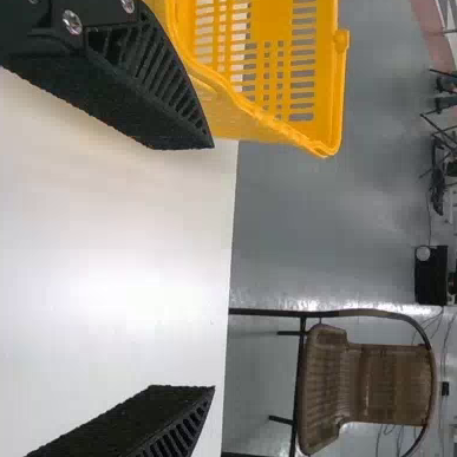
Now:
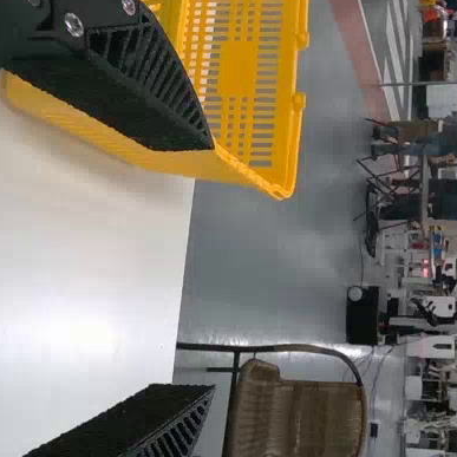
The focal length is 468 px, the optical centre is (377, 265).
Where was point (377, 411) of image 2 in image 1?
[448, 369]
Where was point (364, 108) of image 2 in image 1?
[426, 57]
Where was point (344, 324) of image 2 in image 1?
[412, 284]
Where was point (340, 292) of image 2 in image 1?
[408, 252]
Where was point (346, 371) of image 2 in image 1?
[414, 333]
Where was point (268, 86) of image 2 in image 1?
[306, 26]
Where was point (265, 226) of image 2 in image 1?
[328, 188]
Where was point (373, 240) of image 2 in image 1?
[440, 197]
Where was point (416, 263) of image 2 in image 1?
out of view
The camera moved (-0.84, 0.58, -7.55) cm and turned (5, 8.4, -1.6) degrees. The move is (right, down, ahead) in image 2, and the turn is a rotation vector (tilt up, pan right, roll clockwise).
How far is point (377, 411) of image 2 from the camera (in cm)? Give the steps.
In image 1: (448, 369)
Lens distortion: small
Without the rotation = (448, 369) rotated by (-5, -8.4, 1.6) degrees = (376, 412)
Shift in x = 376 - 377 = -1 px, too small to triangulate
Depth ≈ 636.1 cm
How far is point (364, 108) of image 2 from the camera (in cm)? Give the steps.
In image 1: (426, 57)
Lens distortion: small
Without the rotation = (426, 57) rotated by (-5, -8.4, 1.6) degrees = (362, 106)
Shift in x = 362 - 364 = -2 px, too small to triangulate
Depth ≈ 536.7 cm
